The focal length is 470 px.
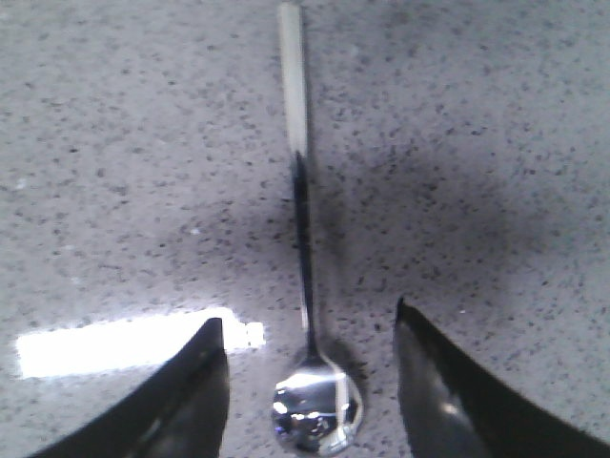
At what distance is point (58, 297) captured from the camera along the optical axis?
0.191 meters

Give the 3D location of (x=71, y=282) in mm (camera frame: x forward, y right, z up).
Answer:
(191, -93, -26)

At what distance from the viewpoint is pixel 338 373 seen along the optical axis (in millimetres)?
194

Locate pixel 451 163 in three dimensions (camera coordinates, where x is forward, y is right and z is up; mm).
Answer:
(194, 61, 22)

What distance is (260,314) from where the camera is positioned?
193mm

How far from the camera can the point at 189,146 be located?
0.190 meters

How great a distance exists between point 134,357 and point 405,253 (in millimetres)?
118

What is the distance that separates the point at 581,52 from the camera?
0.194 metres

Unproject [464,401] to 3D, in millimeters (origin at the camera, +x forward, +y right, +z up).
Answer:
(74, 25, -29)

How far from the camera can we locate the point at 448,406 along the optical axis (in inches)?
2.92

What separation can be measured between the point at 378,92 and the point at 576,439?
152 millimetres

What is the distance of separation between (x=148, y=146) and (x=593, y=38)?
18.7cm

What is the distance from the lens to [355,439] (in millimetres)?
196

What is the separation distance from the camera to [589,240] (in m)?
0.196

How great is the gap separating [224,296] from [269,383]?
0.040m

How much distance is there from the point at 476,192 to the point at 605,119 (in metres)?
0.061

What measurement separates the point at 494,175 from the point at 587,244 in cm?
4.9

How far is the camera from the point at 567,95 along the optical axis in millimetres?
194
